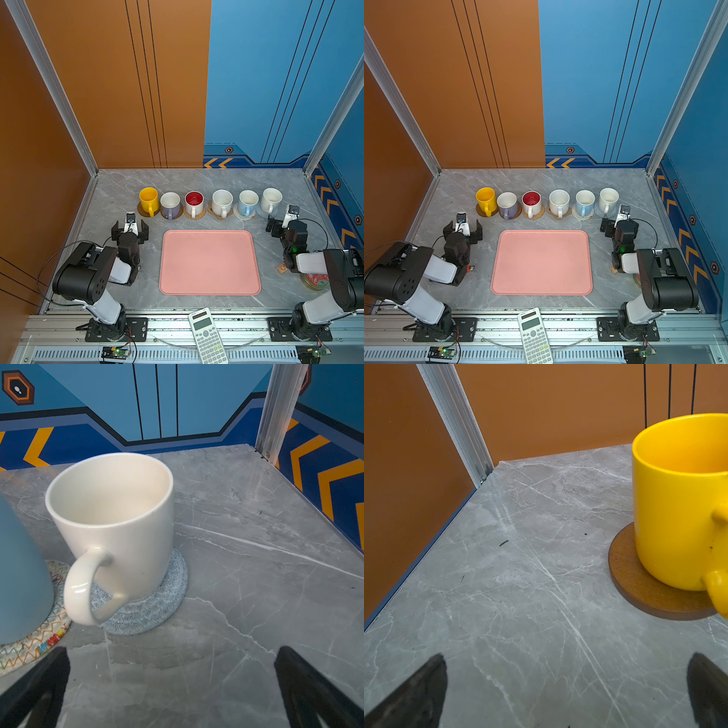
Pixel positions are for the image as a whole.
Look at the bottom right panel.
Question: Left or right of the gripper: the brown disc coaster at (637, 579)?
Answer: Right

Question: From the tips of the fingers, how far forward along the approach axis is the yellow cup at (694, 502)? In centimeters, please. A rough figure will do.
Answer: 6cm

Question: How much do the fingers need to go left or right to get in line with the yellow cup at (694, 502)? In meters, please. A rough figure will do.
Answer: Right by 0.07m

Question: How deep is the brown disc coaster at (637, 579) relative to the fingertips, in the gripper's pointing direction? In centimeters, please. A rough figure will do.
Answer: 11cm

